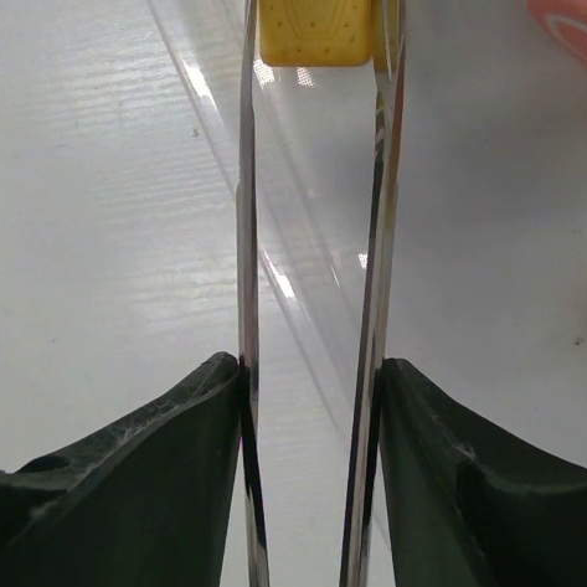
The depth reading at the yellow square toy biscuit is 17cm.
